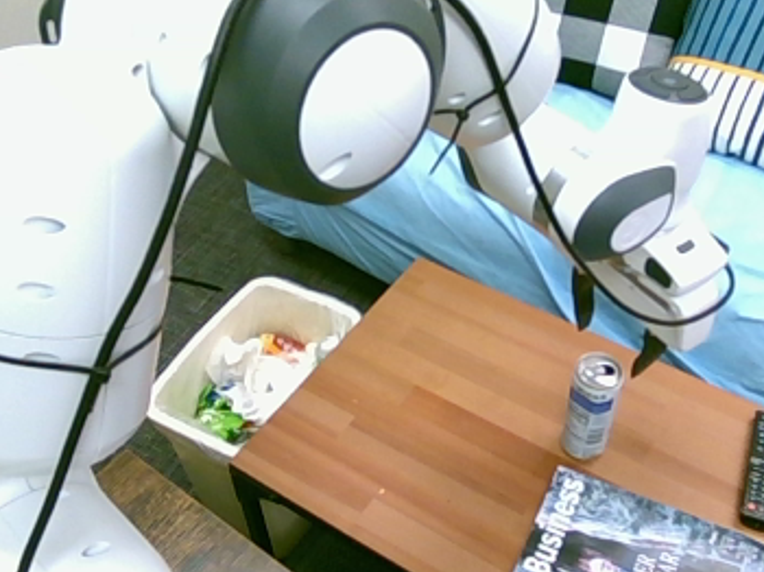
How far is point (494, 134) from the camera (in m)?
0.54
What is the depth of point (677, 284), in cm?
77.5
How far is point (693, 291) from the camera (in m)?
0.80
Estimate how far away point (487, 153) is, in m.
0.74
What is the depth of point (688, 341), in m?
0.82
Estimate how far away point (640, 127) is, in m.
0.70
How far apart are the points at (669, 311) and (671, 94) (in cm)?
21.9
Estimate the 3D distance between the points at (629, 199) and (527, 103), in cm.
19.9
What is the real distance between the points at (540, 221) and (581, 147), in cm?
7.0
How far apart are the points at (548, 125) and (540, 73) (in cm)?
22.4
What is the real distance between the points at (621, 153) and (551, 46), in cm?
20.3
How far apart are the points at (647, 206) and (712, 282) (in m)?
0.15
